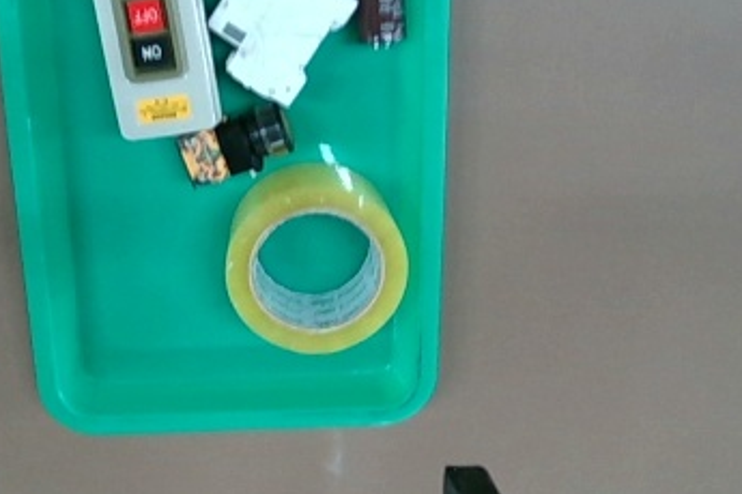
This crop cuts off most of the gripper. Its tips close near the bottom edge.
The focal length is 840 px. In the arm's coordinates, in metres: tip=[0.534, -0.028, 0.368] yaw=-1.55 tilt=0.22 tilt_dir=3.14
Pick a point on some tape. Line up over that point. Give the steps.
Tape: pixel (312, 323)
Spot straight below the gripper: (239, 91)
Gap right in the picture ≈ 0.043 m
Gap up in the picture ≈ -0.142 m
Picture right, in the arm's axes = (cos(yaw), sin(yaw)) = (cos(-1.55), sin(-1.55)) = (0.021, -1.000)
Picture up, in the arm's axes = (-sin(yaw), cos(yaw)) = (1.000, 0.021)
Move = gap right * picture right + gap up * picture up = 0.043 * (0.021, -1.000) + (-0.142) * (1.000, 0.021) = (-0.141, -0.046) m
New position = tip + move = (0.534, -0.028) + (-0.141, -0.046) = (0.393, -0.074) m
Length of the move = sqrt((-0.141)^2 + (-0.046)^2) = 0.148 m
Already lined up (within 0.02 m)? 0.148 >= 0.02, so no
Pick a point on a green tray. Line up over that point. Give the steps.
Green tray: pixel (145, 349)
Spot straight below the gripper: (239, 91)
Gap right in the picture ≈ -0.069 m
Gap up in the picture ≈ -0.180 m
Picture right, in the arm's axes = (cos(yaw), sin(yaw)) = (cos(-1.55), sin(-1.55)) = (0.021, -1.000)
Picture up, in the arm's axes = (-sin(yaw), cos(yaw)) = (1.000, 0.021)
Move = gap right * picture right + gap up * picture up = -0.069 * (0.021, -1.000) + (-0.180) * (1.000, 0.021) = (-0.181, 0.065) m
New position = tip + move = (0.534, -0.028) + (-0.181, 0.065) = (0.353, 0.037) m
Length of the move = sqrt((-0.181)^2 + 0.065^2) = 0.192 m
Already lined up (within 0.02 m)? 0.192 >= 0.02, so no
